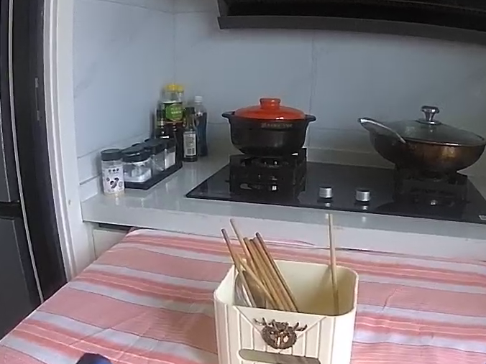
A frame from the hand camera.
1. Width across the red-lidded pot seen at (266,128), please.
Around 203 millimeters across.
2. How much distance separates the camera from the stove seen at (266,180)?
Around 1145 millimeters.
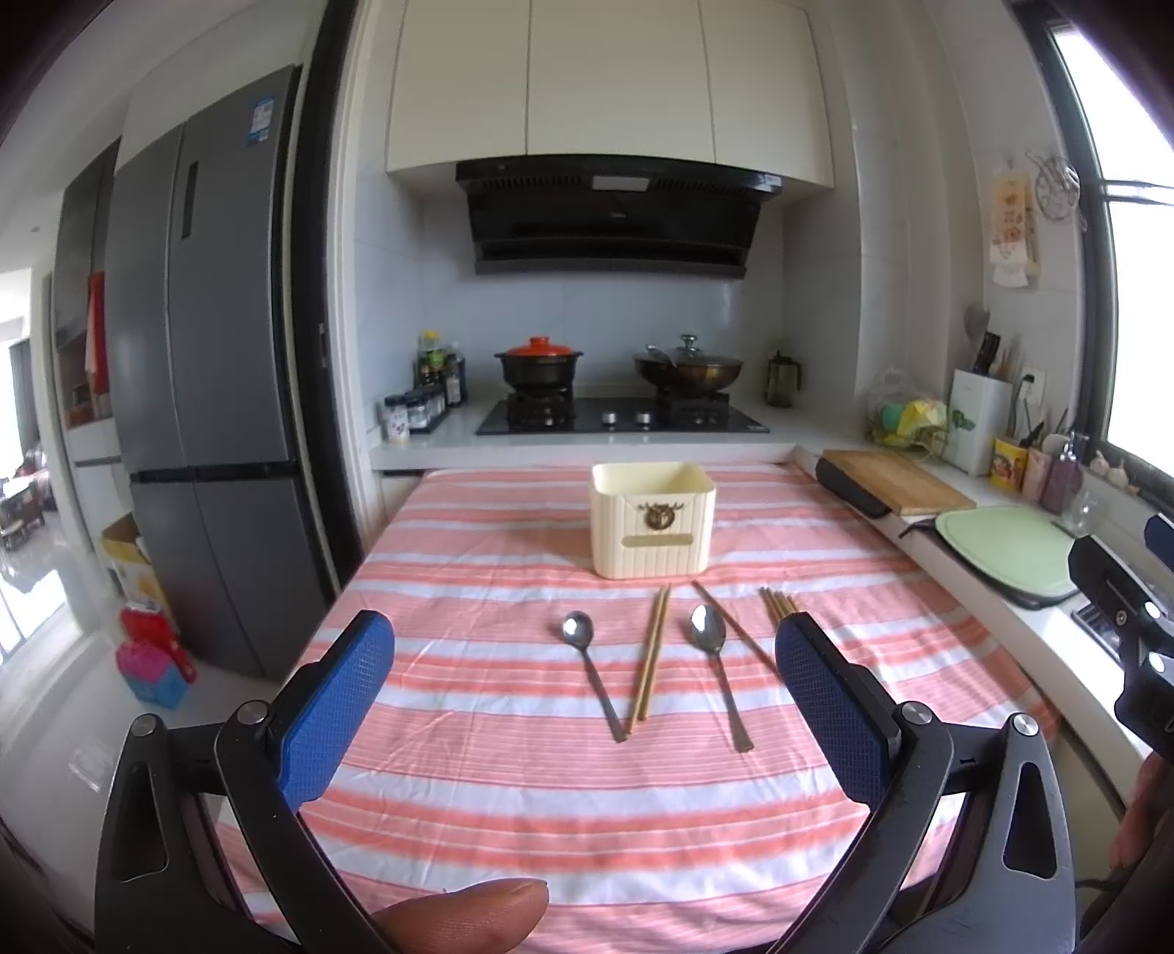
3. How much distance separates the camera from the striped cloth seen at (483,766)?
Around 326 millimeters.
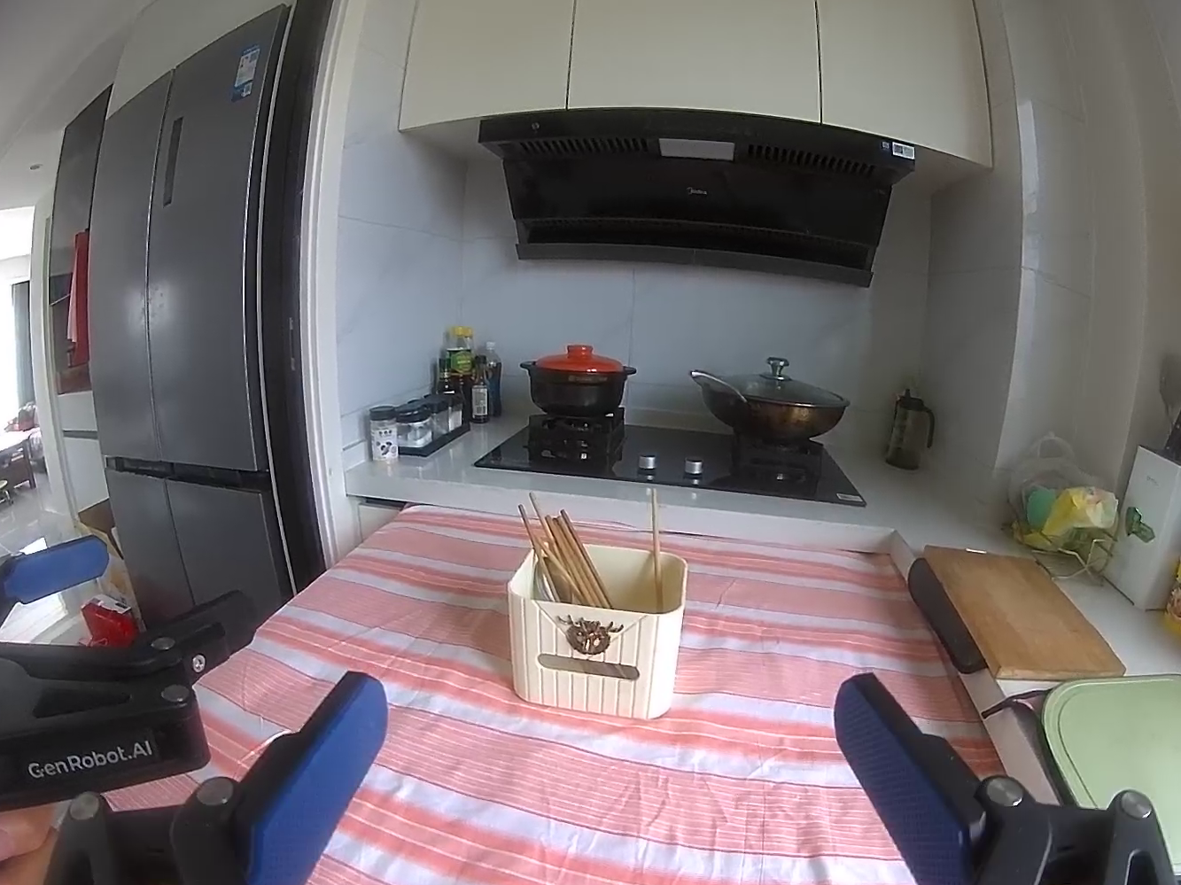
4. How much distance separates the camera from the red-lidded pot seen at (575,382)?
Around 1097 millimeters.
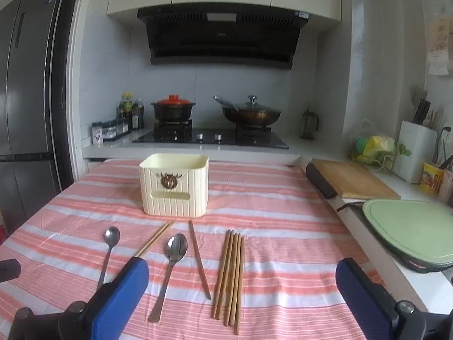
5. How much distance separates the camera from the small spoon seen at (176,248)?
Around 410 millimeters.
